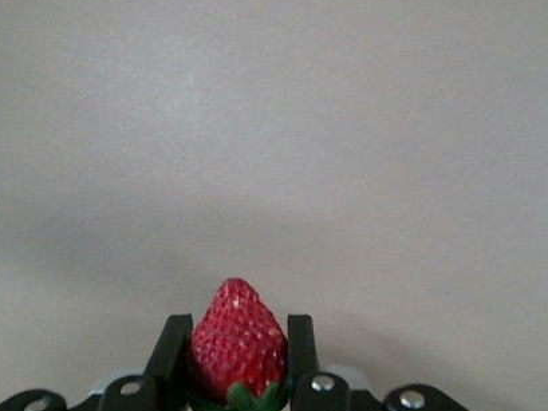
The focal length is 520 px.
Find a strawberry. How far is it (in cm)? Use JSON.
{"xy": [239, 347], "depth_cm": 13.4}
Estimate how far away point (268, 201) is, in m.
0.23
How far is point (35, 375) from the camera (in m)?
0.24
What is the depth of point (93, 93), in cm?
25.6
